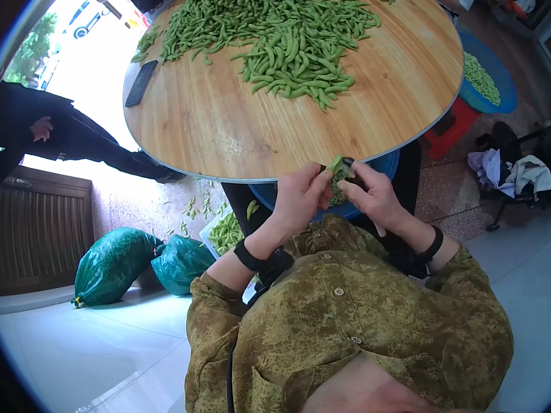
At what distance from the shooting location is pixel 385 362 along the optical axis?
0.120m

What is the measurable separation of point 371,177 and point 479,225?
1.331 meters

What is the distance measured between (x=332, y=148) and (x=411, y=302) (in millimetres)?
281

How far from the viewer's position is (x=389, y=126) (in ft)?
1.103

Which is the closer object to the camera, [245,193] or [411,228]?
[411,228]

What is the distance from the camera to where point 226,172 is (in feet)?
1.308

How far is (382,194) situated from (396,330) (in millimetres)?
186

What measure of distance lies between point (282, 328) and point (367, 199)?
20.7 cm

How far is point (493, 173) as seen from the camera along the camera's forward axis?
623 millimetres

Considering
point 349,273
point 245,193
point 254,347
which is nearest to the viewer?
point 254,347

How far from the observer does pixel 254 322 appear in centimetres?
20.9

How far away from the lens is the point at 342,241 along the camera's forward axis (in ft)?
1.301

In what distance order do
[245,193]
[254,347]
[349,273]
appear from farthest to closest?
[245,193], [349,273], [254,347]

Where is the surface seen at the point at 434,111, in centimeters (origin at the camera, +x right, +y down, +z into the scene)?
(32.7, -19.8, 31.6)

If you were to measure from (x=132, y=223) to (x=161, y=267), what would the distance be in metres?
0.655

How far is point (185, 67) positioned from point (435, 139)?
1.223m

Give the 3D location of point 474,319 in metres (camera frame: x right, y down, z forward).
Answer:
(0.223, 0.136, 0.133)

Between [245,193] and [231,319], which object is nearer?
[231,319]

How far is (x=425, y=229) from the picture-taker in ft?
0.931

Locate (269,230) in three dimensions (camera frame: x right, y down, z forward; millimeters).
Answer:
(-9, 36, 311)

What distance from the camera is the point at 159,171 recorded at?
1.216 metres

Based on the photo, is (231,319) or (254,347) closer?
(254,347)

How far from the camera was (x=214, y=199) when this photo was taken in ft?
4.139
